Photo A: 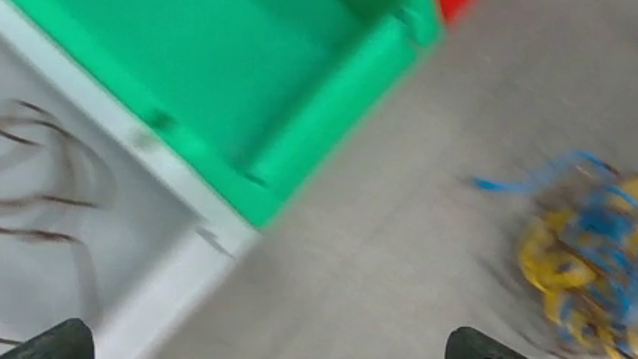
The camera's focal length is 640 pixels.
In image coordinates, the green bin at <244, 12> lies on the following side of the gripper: left.
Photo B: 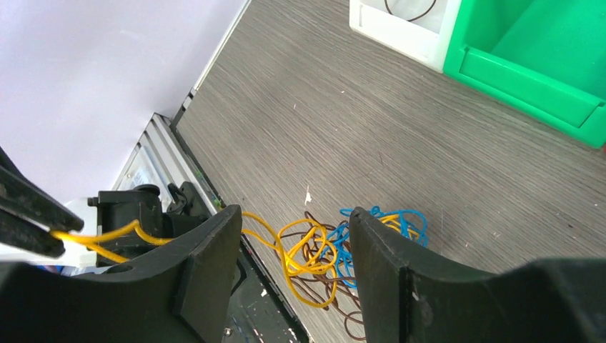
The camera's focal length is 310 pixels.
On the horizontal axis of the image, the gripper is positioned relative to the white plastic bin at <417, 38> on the left.
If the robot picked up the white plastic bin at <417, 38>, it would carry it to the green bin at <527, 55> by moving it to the right in the frame.
